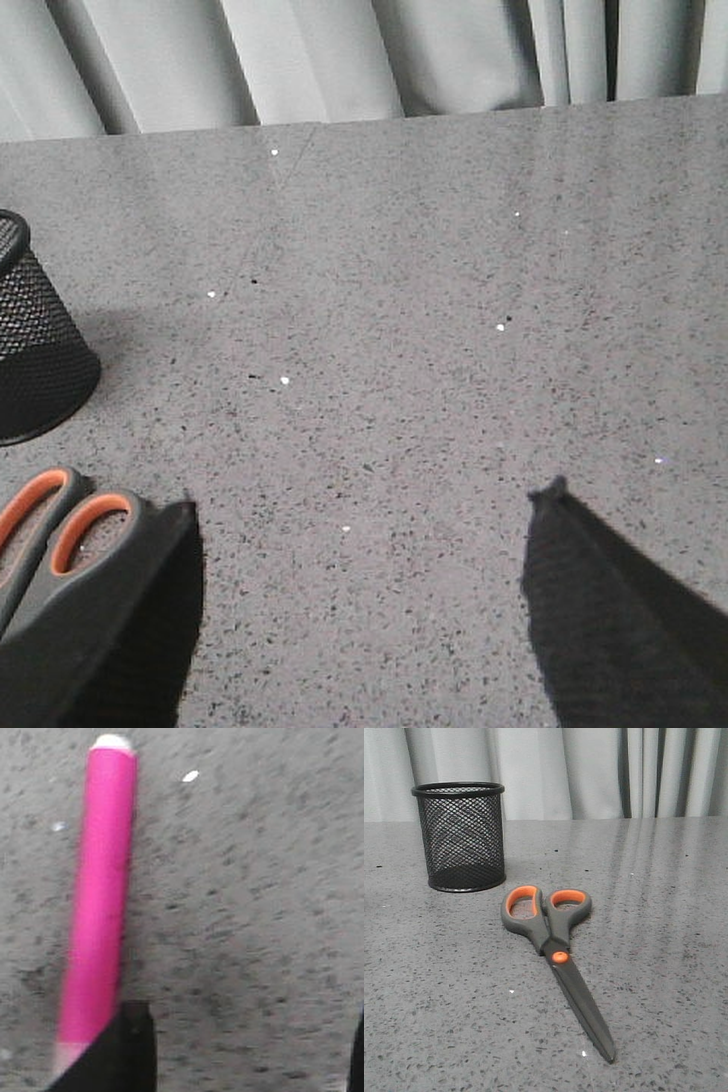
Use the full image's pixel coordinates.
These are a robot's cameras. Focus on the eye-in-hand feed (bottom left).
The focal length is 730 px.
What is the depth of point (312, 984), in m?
0.23
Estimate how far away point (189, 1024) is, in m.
0.23
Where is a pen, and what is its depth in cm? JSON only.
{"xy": [95, 910], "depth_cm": 22.8}
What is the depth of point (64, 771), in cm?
24.9
